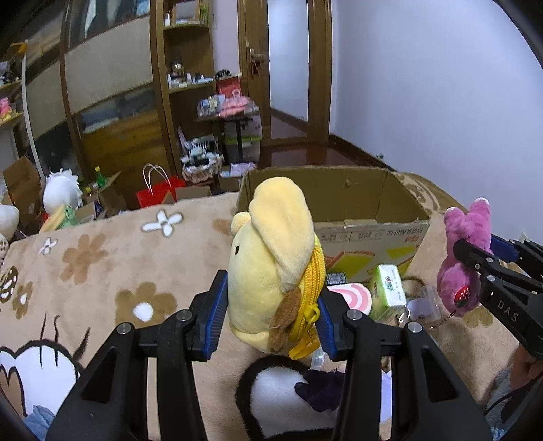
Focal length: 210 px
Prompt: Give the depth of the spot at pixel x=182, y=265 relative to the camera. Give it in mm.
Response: about 314 millimeters

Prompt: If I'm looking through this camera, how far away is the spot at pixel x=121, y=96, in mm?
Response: about 917 millimeters

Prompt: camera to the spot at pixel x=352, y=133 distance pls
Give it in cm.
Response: about 176.4 centimeters

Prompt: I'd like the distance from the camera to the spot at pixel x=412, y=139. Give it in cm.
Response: about 113.5 centimeters

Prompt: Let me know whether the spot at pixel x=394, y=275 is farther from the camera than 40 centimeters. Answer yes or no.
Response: no

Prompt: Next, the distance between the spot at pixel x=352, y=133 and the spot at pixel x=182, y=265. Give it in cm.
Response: about 195.9 centimeters

